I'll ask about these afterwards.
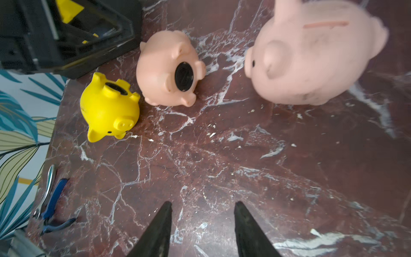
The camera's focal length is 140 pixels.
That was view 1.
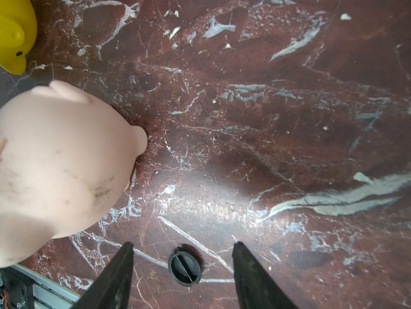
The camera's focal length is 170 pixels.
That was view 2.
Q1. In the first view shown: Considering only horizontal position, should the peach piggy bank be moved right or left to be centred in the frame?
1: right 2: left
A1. 2

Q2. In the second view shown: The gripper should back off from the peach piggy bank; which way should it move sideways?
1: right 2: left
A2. 1

